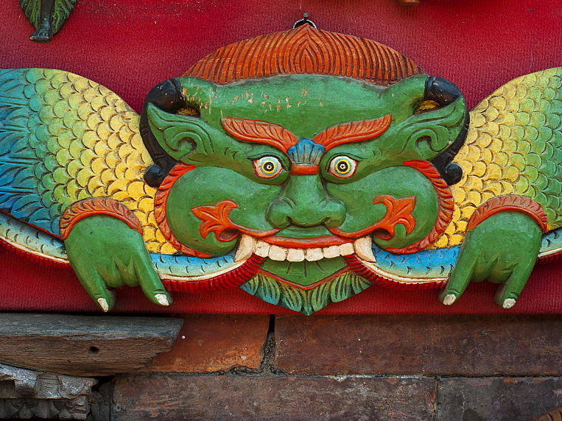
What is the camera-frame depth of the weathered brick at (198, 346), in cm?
208.0
